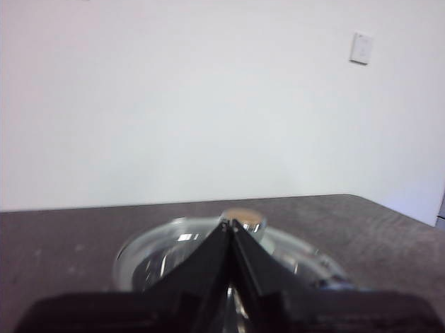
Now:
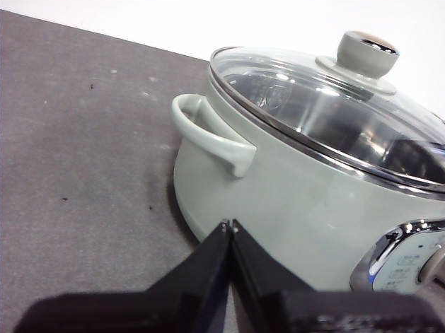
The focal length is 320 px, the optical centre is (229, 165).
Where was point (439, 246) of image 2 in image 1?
out of view
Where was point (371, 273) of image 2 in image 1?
out of view
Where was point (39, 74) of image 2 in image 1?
out of view
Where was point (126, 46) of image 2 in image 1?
[48, 217]
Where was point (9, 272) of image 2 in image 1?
out of view
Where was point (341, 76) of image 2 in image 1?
hidden
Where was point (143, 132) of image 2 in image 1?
hidden
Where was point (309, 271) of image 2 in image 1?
out of view
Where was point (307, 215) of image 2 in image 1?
out of view
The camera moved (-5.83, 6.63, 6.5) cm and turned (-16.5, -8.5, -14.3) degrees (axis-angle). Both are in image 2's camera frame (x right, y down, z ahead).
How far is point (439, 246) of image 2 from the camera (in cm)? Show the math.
Same point in image 1: out of view, so can't triangulate
Depth by eye ≈ 22.0 cm
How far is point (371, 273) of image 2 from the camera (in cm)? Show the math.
Same point in image 1: out of view, so can't triangulate
Depth by eye ≈ 21.3 cm
